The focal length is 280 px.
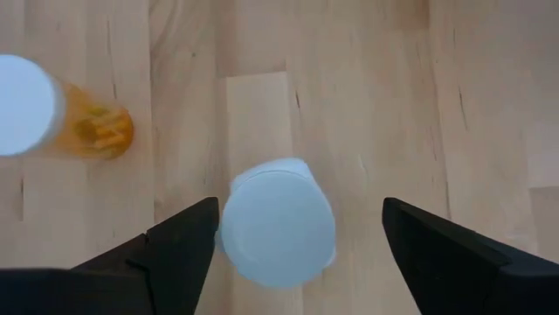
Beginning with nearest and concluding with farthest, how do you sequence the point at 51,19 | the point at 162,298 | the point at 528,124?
the point at 162,298
the point at 528,124
the point at 51,19

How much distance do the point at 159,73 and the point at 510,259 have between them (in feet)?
0.65

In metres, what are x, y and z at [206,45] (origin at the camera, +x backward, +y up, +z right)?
(-0.187, 0.075, -0.047)

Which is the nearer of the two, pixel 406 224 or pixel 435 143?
pixel 406 224

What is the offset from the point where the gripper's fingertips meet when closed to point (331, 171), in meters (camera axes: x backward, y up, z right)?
(-0.065, 0.011, 0.023)

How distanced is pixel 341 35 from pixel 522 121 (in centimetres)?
12.2

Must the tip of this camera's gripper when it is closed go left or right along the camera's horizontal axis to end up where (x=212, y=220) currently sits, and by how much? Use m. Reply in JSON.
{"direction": "left", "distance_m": 0.033}

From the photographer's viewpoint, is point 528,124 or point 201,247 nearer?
point 201,247

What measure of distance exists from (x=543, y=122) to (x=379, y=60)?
0.10 metres

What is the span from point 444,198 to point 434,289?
0.11m

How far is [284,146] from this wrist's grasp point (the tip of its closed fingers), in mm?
73

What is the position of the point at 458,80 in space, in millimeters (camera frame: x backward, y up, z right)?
(-174, 49, 113)

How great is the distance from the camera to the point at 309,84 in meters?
0.18

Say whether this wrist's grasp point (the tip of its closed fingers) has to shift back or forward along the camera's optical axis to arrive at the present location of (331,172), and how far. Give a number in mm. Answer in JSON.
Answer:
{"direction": "forward", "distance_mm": 65}

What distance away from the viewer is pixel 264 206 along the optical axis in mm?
91

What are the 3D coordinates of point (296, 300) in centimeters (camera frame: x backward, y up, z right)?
(-16.8, -8.4, 1.1)

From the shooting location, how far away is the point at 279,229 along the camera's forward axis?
0.298 ft

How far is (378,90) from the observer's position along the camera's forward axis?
0.18m

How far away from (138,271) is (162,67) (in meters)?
0.16

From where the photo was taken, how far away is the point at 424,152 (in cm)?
17.1

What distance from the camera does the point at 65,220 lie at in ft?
0.60

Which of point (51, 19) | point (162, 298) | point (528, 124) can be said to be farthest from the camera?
point (51, 19)

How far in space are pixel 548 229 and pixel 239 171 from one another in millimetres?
185

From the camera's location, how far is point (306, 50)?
0.18 m

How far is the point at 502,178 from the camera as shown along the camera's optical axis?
0.17 metres

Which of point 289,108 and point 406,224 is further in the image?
point 289,108

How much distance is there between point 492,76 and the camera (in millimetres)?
173
